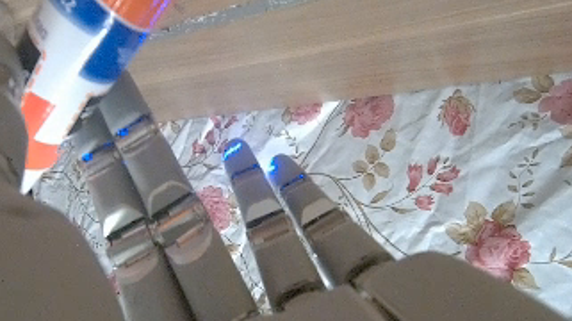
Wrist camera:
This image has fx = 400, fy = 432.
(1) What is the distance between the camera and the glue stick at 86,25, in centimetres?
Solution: It's 10 cm away.
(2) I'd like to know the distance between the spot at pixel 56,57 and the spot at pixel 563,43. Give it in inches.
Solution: ~16 in
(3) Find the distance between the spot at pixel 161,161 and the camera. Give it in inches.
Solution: Depth: 5 in.
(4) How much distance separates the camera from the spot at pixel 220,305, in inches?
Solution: I'd say 4 in.
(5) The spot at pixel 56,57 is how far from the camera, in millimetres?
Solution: I'd estimate 105 mm.
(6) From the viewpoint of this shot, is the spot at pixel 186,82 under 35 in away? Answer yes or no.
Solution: yes
